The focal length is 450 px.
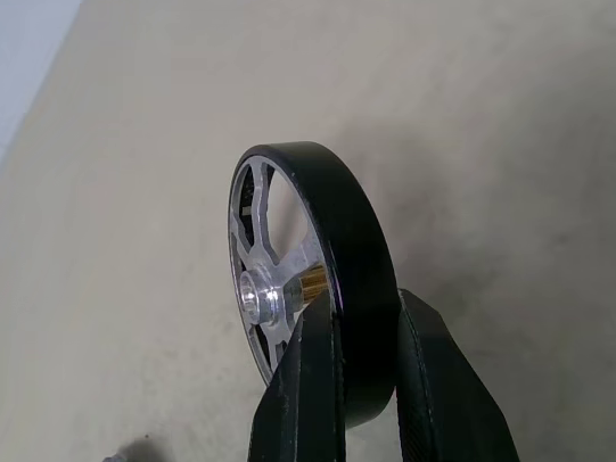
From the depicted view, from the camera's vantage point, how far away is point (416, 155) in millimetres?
141

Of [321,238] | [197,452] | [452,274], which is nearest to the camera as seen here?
[321,238]

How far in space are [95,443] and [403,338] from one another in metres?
0.212

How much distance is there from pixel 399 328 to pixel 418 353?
1.0cm

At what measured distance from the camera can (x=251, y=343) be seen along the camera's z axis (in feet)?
0.472

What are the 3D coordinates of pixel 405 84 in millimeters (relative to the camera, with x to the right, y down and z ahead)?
(33, -49, 152)

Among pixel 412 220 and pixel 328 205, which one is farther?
pixel 412 220

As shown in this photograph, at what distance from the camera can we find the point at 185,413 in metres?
0.185

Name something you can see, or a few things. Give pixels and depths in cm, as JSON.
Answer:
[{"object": "spoked rotor", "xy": [339, 229], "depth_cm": 8.5}]

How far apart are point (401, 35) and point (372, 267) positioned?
11.1 centimetres

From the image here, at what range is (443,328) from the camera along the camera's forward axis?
76 mm

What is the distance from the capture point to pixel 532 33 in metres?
0.126

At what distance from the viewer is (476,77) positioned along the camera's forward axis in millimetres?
134

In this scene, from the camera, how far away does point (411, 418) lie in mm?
70

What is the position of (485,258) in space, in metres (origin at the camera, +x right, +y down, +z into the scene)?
(0.046, 0.007, 0.116)

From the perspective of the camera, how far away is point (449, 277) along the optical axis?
0.122 metres

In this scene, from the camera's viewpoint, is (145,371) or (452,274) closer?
(452,274)
